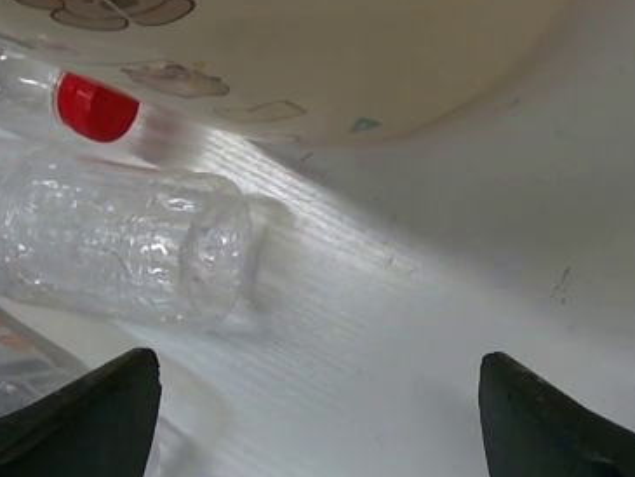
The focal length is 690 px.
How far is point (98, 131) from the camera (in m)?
0.283
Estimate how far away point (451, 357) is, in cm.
27.0
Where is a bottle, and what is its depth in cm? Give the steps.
Location: (23, 221)
Opposite edges: (17, 299), (44, 146)
Size in pixels = √((44 − 17)² + (299 − 146)²) = 155 px
Actual size ≈ 7.2 cm
Distance = focal length × actual size / size in pixels = 690 × 7.2 / 155 = 32.1 cm
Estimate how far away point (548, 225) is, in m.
0.261
